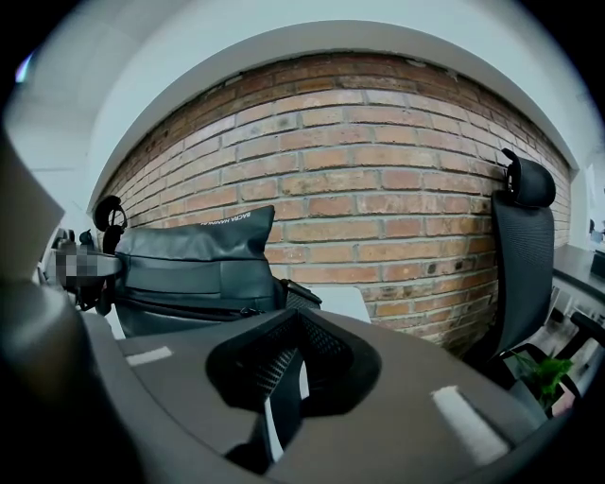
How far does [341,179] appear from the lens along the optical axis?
31.8 centimetres

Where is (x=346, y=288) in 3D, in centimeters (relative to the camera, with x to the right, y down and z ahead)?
(11.8, 13.0, 35.5)

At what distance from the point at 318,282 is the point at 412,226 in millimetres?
285

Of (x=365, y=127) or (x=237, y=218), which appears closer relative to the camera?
(x=237, y=218)

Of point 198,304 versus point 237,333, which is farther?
point 198,304

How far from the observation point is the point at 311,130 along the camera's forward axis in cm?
30.7

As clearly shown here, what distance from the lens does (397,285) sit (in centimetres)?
33.5

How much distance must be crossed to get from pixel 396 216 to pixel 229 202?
0.451 metres

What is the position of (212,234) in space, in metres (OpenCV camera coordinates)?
(-0.112, -0.006, 0.162)

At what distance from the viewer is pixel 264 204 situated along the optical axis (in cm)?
36.5

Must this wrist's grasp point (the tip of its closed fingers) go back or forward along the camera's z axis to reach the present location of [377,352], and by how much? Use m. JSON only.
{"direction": "back", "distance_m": 0.056}

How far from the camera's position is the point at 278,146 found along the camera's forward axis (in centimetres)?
32.9

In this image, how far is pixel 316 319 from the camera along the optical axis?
0.090 metres

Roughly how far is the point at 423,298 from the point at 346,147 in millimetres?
464

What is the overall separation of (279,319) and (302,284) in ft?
0.985

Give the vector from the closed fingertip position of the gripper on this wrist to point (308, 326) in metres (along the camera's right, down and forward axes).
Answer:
(0.012, 0.009, -0.014)

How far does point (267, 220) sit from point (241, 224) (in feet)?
0.106

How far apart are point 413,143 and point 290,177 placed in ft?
1.085

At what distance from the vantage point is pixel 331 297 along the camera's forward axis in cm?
33.2

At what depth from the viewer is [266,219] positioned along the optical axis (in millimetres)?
172

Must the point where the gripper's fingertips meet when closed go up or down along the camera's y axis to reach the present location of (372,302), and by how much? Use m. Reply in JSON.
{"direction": "down", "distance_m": 0.125}

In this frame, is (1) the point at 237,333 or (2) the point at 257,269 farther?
(2) the point at 257,269

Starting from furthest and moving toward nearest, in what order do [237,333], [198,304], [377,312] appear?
[377,312] > [198,304] > [237,333]

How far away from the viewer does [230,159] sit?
358 mm

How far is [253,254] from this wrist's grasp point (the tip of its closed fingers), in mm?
67

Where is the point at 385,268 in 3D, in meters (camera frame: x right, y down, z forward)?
(0.217, 0.077, 0.336)

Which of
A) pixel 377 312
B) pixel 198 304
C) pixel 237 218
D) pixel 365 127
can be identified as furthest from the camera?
pixel 377 312
